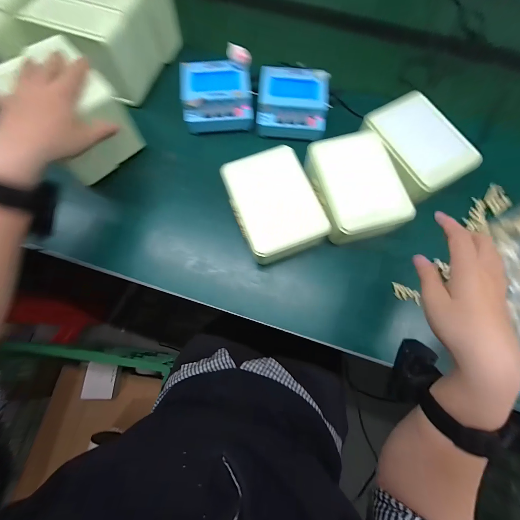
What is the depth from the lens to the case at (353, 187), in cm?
35.2
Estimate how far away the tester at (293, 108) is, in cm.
39.8
